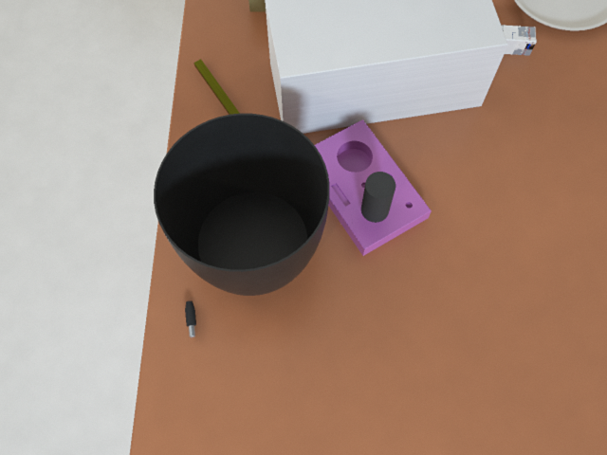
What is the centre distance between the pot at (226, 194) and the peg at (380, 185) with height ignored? about 119 mm
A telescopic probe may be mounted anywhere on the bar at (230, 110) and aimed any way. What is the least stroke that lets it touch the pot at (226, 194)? about 58 mm
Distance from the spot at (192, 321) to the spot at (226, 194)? about 129 mm
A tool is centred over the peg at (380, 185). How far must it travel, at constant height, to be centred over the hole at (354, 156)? about 60 mm
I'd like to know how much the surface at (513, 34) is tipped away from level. about 1°
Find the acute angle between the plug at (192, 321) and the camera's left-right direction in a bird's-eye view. about 81°
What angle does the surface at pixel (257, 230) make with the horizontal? about 0°
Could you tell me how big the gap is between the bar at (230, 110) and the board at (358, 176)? about 57 mm
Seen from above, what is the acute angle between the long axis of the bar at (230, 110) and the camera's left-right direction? about 57°
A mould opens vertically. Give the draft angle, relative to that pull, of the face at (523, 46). about 0°
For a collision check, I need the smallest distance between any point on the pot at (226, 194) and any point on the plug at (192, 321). about 24 mm
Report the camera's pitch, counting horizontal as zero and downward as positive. about 67°
